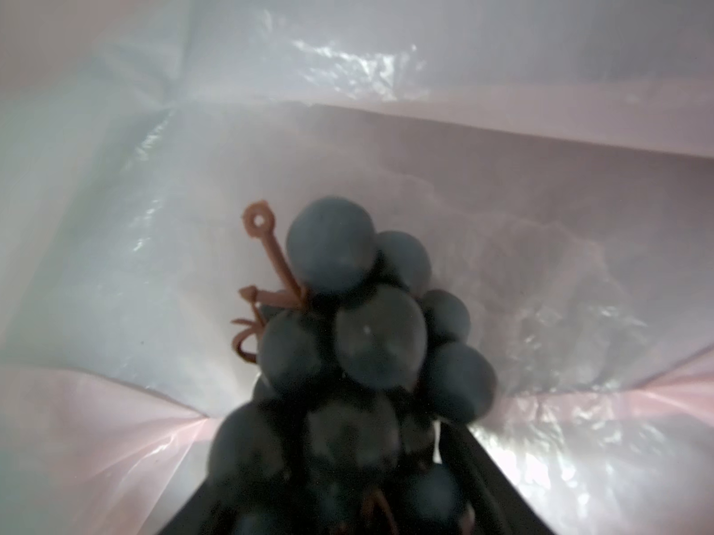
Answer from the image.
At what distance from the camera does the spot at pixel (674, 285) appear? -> approximately 9 cm
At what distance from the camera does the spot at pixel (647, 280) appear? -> approximately 9 cm
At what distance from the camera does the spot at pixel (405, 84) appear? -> approximately 9 cm
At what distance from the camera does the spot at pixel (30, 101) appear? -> approximately 13 cm
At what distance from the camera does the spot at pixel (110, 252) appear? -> approximately 13 cm
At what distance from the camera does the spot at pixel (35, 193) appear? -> approximately 13 cm
